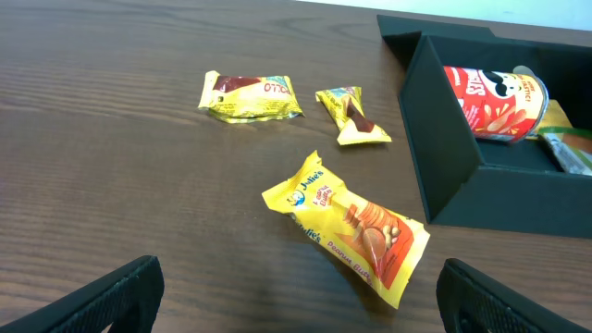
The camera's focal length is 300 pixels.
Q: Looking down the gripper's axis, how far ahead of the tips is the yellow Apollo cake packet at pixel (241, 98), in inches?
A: Roughly 8.9 inches.
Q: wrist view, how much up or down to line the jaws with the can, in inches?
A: 0.3 inches up.
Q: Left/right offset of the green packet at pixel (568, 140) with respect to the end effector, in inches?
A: 10.6 inches right.
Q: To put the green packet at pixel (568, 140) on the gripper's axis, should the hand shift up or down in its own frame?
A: Down.
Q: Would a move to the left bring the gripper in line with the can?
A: Nope.
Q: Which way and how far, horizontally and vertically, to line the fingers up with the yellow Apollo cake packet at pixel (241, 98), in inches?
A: 2.2 inches left, then 0.1 inches up.
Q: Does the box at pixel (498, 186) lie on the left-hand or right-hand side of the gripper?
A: Right.
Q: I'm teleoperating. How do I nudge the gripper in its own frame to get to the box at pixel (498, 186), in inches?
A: 5.5 inches right, then 1.2 inches down, then 4.3 inches forward.
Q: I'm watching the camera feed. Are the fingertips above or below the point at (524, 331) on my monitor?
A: Above.
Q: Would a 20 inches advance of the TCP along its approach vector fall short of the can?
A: Nope.
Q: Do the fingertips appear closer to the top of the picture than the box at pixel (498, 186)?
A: Nope.
